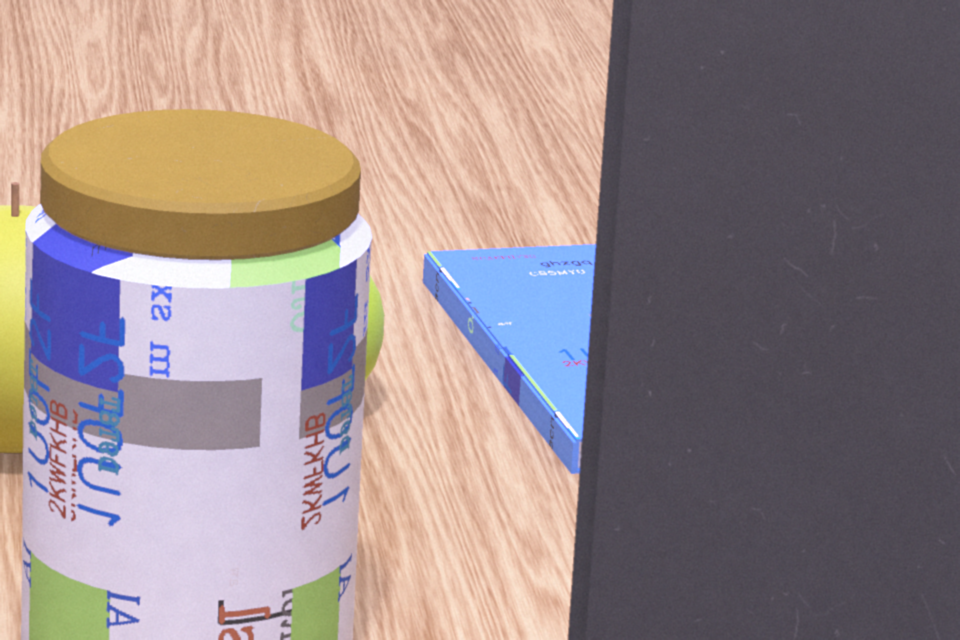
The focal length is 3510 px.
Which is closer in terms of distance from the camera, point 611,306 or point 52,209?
point 611,306

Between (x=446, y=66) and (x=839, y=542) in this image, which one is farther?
(x=446, y=66)

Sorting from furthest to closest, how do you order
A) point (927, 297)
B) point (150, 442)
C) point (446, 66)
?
point (446, 66)
point (150, 442)
point (927, 297)

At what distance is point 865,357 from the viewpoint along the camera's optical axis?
0.559 metres

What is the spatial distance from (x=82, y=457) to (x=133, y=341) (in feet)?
0.121

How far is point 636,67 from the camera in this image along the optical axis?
54.9cm

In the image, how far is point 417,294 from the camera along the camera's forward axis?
3.983 ft

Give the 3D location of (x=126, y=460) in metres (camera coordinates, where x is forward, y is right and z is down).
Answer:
(0.875, -0.088, 0.035)

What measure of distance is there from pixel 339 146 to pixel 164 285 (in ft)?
0.236

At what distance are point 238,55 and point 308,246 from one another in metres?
0.617

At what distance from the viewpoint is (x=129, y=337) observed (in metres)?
0.863

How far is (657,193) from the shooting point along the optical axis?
556mm

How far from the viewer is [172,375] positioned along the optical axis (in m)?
0.864

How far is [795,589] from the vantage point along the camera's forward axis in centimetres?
57.4

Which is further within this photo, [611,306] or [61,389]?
[61,389]

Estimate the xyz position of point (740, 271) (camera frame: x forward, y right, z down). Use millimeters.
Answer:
(558, 41, -8)

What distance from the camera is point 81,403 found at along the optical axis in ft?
2.874

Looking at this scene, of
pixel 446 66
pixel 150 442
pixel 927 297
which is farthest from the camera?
pixel 446 66

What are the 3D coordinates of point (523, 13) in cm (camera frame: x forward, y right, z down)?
(156.5, 1.9, -13.7)

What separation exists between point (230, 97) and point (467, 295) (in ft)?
0.884

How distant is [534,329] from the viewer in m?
1.155

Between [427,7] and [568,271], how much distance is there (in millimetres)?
379
